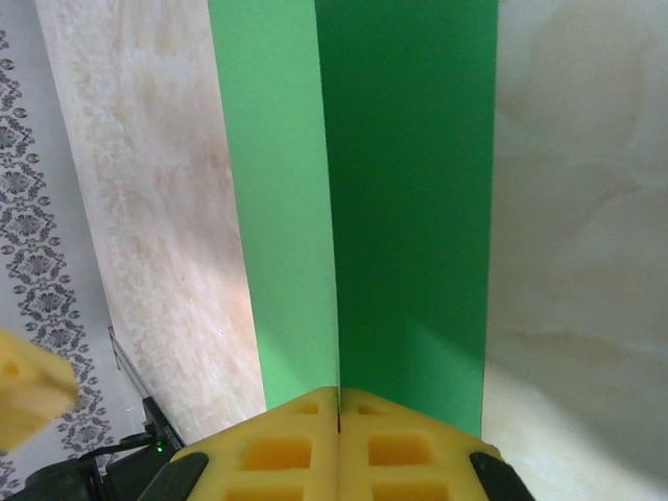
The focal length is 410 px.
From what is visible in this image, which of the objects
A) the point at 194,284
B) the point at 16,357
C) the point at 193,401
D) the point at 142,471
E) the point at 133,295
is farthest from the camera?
the point at 133,295

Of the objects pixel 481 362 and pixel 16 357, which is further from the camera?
pixel 16 357

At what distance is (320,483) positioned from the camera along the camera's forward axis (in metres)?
0.06

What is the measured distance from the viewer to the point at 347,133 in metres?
0.07

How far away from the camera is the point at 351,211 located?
77 mm

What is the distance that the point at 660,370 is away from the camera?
2.80 inches

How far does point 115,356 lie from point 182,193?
0.56 m

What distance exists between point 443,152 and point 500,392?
0.195 ft

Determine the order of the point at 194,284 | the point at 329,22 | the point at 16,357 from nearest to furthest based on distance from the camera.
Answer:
the point at 329,22
the point at 16,357
the point at 194,284

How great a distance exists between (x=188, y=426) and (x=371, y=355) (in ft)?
1.16

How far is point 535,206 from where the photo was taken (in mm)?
81

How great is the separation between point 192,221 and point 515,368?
0.640ft

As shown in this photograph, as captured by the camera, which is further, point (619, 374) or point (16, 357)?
point (16, 357)

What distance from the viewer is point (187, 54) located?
0.19 meters

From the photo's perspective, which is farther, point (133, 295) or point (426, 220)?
point (133, 295)

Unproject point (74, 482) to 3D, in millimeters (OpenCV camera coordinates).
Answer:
(-233, 205, 365)

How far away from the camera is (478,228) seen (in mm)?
89

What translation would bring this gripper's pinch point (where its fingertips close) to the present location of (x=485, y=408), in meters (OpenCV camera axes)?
(0.038, 0.004, 0.010)

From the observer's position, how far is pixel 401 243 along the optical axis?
0.08 meters

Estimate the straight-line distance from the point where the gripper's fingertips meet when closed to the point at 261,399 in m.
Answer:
0.14

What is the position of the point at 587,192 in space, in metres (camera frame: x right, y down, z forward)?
(0.046, -0.011, 0.074)

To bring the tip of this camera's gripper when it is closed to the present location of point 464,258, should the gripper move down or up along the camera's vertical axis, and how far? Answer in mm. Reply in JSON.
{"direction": "up", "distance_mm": 35}

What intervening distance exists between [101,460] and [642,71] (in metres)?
0.50

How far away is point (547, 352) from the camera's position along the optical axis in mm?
87

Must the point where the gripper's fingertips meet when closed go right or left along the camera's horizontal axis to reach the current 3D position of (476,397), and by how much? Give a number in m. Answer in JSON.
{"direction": "right", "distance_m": 0.035}

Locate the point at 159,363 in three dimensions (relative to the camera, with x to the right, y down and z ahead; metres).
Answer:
(-0.179, 0.111, 0.418)

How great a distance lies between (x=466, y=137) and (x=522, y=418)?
66 mm
